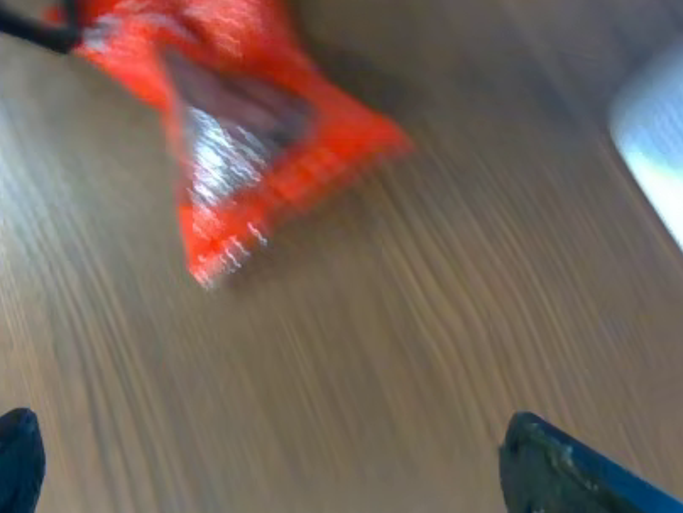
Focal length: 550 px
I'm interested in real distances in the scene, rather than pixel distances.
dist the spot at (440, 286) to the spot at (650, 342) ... 8.7 centimetres
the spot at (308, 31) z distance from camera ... 28.8 centimetres
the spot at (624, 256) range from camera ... 25.5 centimetres
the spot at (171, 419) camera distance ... 25.6 centimetres
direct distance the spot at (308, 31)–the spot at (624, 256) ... 18.7 centimetres
